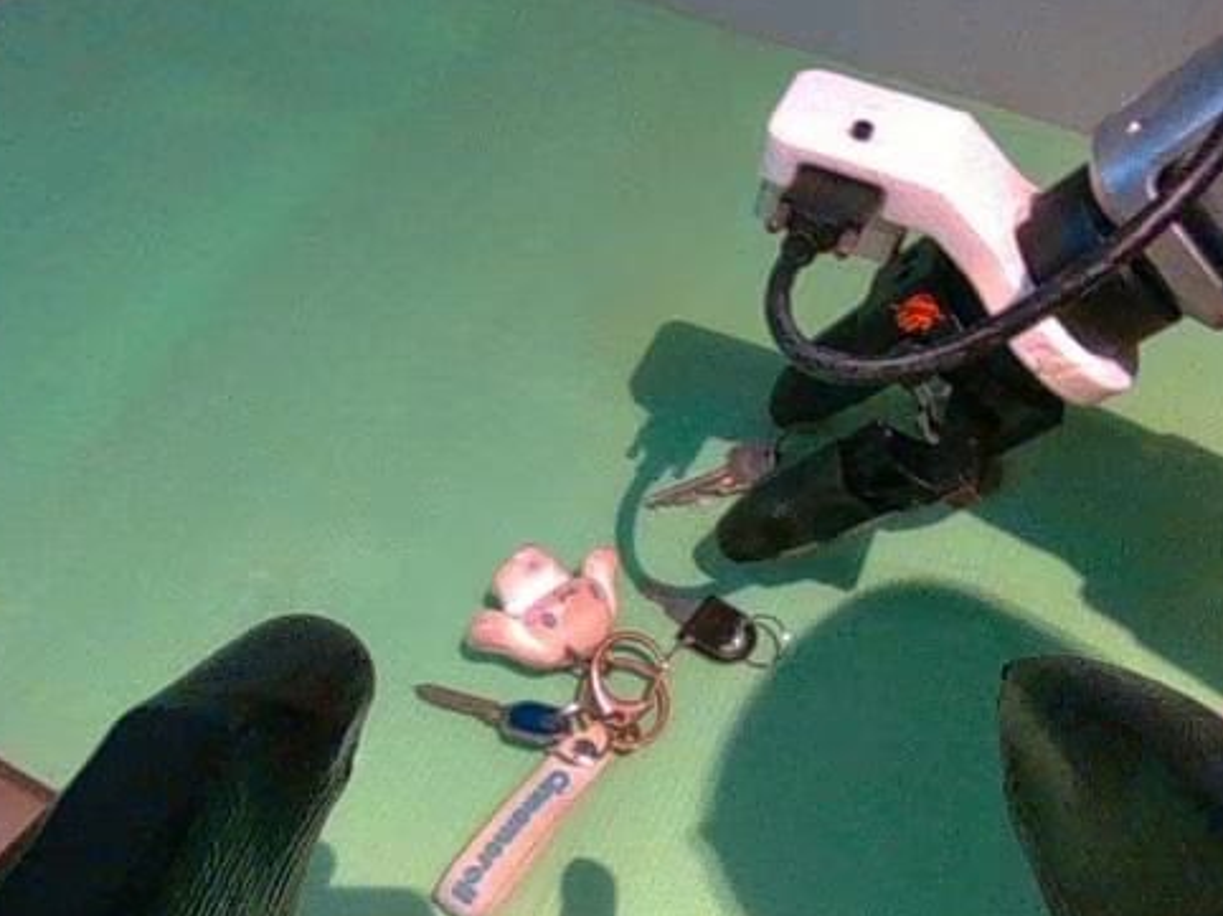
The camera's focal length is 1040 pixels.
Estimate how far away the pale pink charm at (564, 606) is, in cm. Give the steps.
Physical size ~ 3.3 cm
Opposite edges: (499, 604), (616, 609)
Size in pixels = sqrt((616 - 499)**2 + (609 - 604)**2) = 117 px
Depth = focal length * physical size / size in pixels = 1040 * 3.3 / 117 = 29.3 cm
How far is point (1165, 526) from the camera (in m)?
0.342
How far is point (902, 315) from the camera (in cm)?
26.3
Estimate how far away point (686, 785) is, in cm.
28.5
